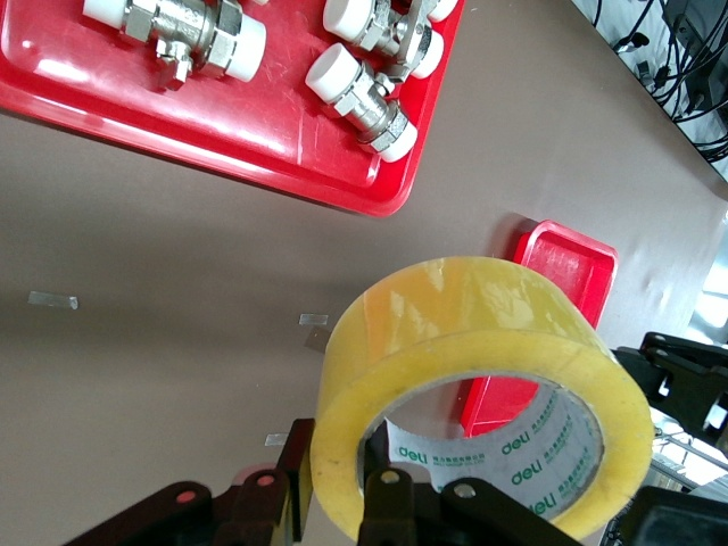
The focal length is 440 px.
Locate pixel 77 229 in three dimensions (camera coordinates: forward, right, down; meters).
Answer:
(0.306, -0.203, -0.034)

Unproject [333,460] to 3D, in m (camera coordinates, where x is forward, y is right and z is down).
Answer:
(0.138, -0.011, 0.057)

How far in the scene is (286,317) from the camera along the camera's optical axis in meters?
0.423

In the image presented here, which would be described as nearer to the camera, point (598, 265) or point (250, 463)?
point (250, 463)

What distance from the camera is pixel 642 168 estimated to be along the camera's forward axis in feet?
2.456

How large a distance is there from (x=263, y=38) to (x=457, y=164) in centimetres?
27.0

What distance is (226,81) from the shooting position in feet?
1.093

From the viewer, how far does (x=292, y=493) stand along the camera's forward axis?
12.7cm

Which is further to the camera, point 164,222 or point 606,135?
point 606,135

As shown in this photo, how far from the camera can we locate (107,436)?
1.165 ft

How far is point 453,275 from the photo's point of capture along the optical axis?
0.143m

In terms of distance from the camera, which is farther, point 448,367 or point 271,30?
point 271,30

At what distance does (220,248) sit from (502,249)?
0.372m

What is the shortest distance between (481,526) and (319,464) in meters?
0.059

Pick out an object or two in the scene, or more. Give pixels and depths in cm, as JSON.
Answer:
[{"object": "tape", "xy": [478, 342], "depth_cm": 11.8}]

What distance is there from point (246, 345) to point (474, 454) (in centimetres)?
26.8

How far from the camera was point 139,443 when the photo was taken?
37.2 cm

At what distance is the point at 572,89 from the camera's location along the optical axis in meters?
0.581
